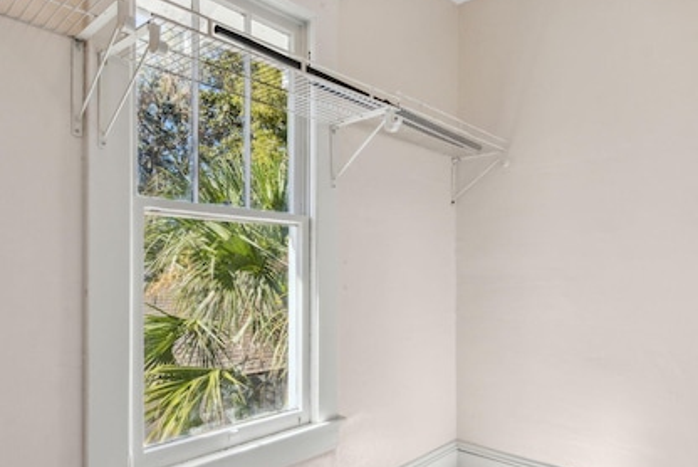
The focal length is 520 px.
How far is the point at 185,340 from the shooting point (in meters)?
1.56

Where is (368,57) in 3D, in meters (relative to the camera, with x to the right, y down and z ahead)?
(0.08, -0.71, 2.19)

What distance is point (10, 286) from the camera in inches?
46.6

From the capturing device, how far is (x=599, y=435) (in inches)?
83.9

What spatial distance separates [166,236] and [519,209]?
161cm

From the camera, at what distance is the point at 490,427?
96.2 inches

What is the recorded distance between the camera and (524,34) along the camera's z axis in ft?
8.20

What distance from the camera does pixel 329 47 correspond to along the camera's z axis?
78.8 inches

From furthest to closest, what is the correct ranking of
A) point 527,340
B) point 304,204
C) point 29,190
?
1. point 527,340
2. point 304,204
3. point 29,190

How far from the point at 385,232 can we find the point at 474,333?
76 cm

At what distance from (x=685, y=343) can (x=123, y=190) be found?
2038mm

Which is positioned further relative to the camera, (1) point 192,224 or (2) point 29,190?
(1) point 192,224

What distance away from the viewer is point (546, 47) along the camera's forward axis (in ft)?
7.98

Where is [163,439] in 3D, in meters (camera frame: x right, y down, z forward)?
(-0.54, 0.60, 1.47)

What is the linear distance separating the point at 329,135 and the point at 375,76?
0.42 m

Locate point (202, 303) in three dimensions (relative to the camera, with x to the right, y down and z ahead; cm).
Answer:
(-46, 22, 162)

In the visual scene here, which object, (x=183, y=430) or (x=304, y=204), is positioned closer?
(x=183, y=430)

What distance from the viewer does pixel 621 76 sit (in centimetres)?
221

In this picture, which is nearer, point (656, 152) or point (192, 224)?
point (192, 224)

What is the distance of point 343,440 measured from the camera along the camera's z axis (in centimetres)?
194

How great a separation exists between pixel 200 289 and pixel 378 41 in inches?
51.1

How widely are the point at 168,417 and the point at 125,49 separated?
1.01m

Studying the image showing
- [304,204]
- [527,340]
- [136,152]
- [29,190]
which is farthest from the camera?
[527,340]
